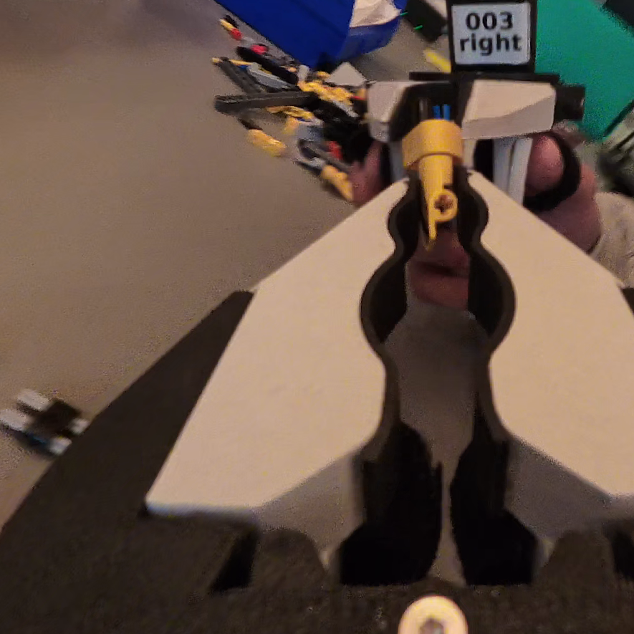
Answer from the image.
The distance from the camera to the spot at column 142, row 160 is 326 mm.
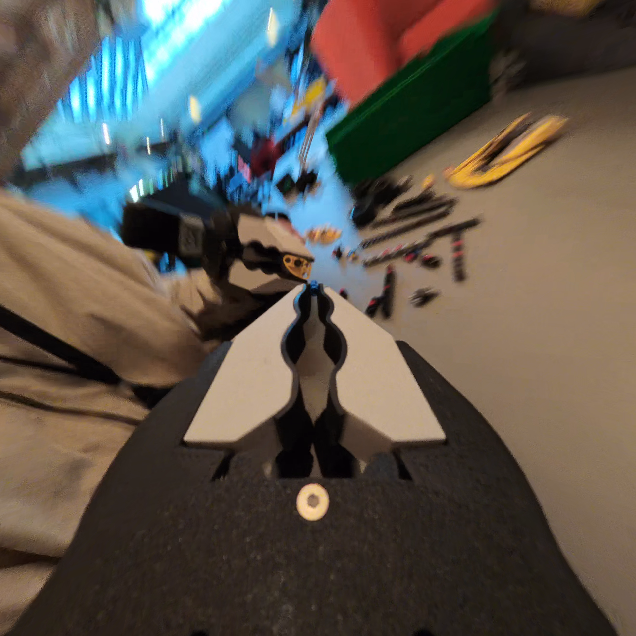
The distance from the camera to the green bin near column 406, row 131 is 464 mm.
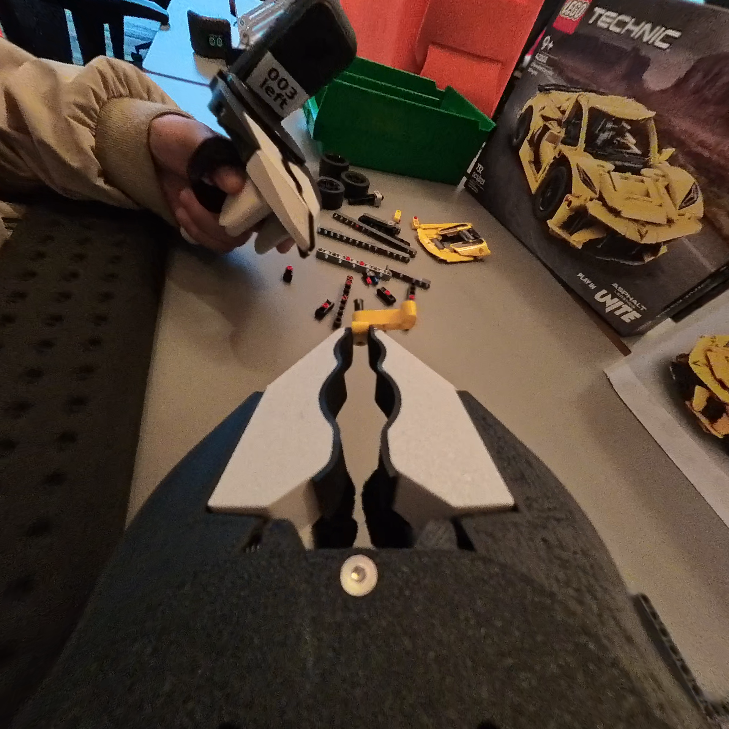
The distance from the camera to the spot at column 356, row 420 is 231 mm.
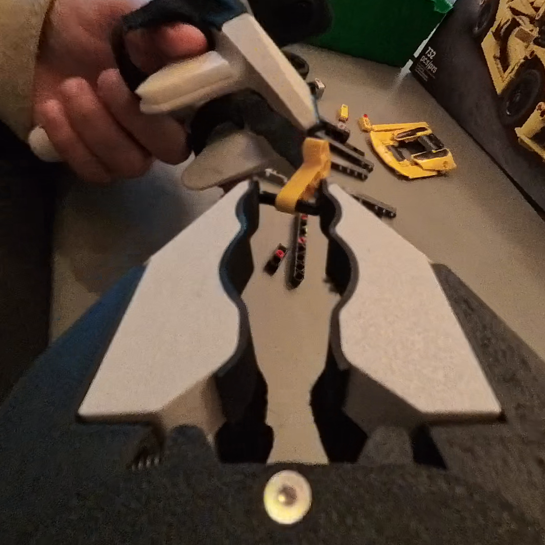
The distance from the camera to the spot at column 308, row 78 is 444 mm.
